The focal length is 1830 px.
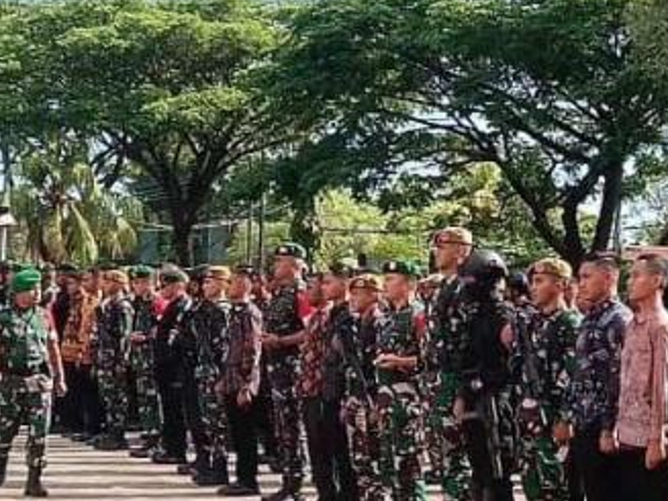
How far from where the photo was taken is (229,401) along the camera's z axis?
14.8 m

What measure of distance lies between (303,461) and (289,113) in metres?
18.4

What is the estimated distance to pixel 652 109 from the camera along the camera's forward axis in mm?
29700

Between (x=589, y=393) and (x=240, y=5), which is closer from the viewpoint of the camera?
(x=589, y=393)

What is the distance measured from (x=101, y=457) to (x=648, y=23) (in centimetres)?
817

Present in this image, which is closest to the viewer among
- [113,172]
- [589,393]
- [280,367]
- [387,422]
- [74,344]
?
[589,393]

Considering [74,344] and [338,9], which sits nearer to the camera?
[74,344]

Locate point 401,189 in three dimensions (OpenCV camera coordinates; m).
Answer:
(1.20, -1.09, 32.76)

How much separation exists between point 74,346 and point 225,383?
6401 mm

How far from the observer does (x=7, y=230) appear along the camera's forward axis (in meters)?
49.3

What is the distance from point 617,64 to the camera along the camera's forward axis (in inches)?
1174

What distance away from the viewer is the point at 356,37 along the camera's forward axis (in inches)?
1228

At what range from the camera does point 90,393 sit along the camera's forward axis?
2100 cm

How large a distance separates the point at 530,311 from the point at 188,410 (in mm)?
5408

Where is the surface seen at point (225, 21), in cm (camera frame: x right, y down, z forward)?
(-254, -542, 4423)

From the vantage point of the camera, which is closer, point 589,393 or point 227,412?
point 589,393

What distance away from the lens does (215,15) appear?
45177 millimetres

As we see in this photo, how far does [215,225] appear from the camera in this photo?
52861 mm

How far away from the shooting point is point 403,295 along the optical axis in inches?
483

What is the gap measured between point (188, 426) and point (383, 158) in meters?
16.0

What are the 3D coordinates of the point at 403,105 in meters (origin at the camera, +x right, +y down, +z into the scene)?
(1.22, -2.54, 32.24)

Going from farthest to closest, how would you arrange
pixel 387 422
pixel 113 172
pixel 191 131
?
pixel 113 172
pixel 191 131
pixel 387 422

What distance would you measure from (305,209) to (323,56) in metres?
2.76
